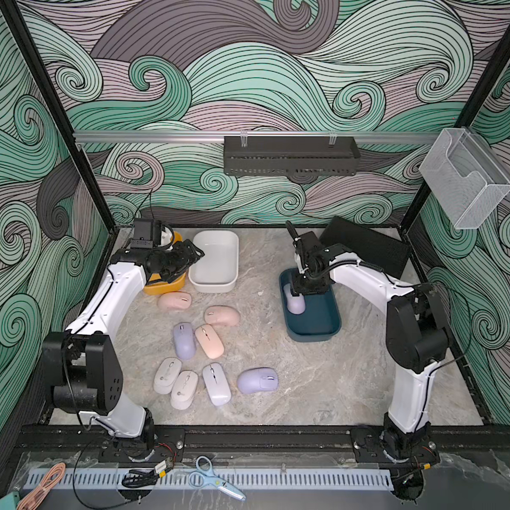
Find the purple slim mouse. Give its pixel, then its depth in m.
(185, 341), 0.906 m
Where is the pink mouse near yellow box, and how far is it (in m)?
(168, 300), 0.996 m
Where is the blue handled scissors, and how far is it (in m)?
(205, 474), 0.705 m
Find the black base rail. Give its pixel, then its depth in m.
(433, 444), 0.742 m
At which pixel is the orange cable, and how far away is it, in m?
(53, 475), 0.709 m
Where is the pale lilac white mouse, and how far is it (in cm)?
(215, 378), 83.3 cm
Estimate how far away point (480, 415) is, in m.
0.80
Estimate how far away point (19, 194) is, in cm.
78.3
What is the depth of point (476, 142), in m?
0.87
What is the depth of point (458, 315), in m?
0.97
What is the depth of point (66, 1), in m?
0.73
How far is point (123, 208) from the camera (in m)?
1.22
